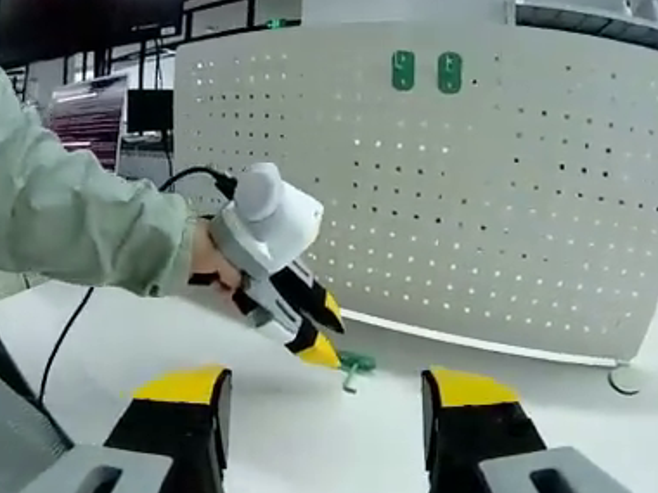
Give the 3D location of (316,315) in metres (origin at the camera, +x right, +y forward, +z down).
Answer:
(-0.013, 0.375, 0.072)

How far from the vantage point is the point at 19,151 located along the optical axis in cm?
17.5

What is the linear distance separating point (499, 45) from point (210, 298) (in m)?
0.488

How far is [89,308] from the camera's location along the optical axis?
436mm

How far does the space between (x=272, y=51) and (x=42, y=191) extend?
33.3cm

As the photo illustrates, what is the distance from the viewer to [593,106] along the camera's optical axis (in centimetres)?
27.9

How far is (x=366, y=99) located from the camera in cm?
38.4

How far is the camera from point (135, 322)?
1.397 ft

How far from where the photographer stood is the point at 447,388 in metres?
0.094

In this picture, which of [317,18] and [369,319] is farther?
[317,18]

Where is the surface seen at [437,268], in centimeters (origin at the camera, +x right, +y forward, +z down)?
(12.5, 41.2, 2.8)

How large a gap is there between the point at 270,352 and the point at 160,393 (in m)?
0.328

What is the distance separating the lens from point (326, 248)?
1.539ft

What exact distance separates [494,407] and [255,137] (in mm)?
449

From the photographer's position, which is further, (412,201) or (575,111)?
(412,201)

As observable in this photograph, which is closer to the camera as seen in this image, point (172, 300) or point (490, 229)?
point (490, 229)

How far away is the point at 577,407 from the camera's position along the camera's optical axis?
0.296 m

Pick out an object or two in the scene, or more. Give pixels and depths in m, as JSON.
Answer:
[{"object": "pegboard", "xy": [527, 191], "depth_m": 0.339}]
